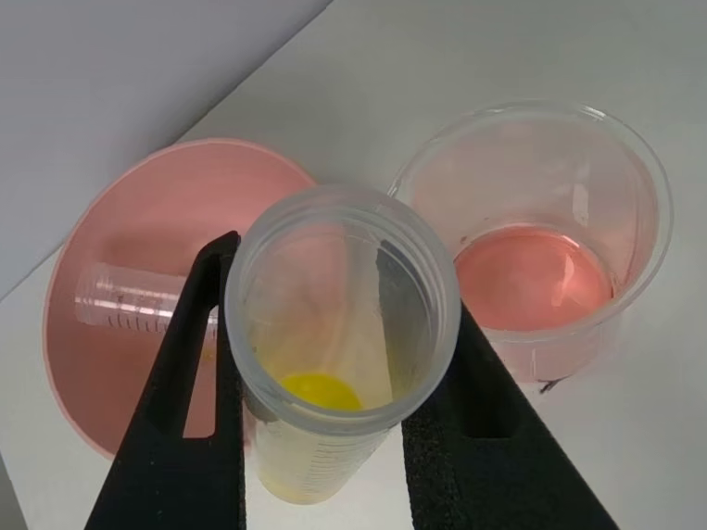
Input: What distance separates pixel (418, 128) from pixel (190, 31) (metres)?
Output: 0.136
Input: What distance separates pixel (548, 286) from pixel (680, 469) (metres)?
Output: 0.088
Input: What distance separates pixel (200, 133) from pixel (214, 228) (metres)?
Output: 0.088
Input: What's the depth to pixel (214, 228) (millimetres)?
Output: 311
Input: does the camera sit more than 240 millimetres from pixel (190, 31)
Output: Yes
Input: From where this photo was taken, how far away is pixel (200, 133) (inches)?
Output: 14.5
